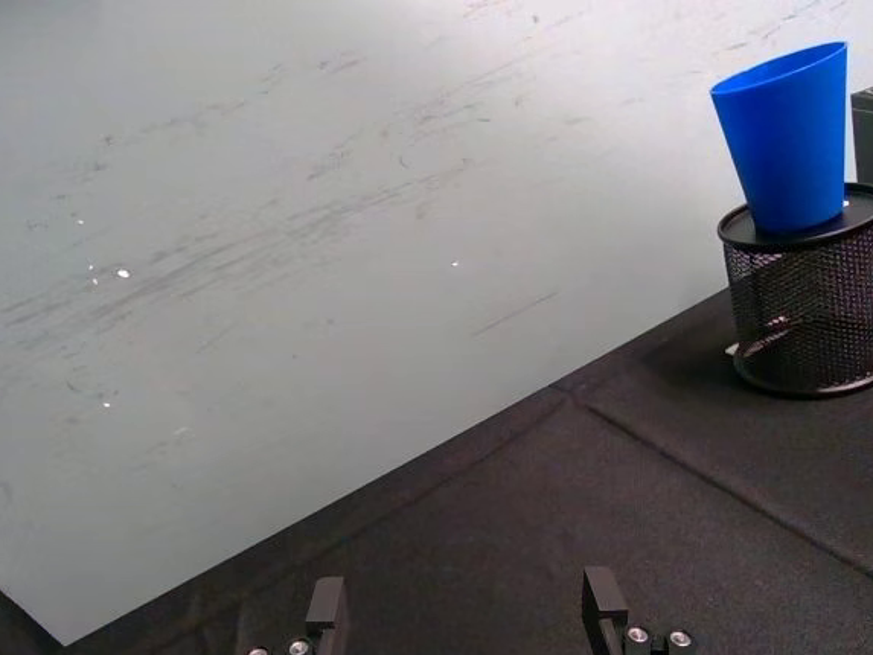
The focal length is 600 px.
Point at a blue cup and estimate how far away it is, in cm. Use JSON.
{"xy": [782, 107], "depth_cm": 29.1}
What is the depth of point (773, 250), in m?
0.321
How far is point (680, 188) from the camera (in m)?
0.761
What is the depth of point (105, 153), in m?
0.565
